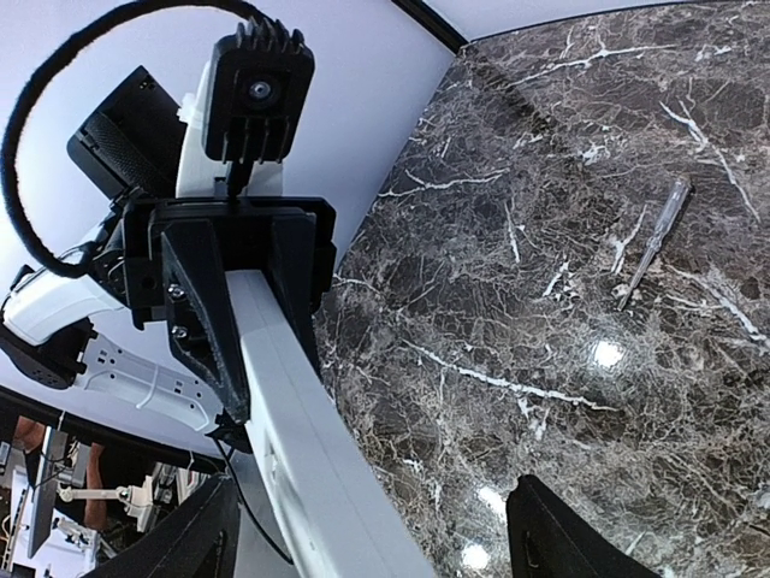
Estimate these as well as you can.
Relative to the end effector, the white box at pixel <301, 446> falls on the left.
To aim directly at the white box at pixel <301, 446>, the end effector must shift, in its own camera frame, up.
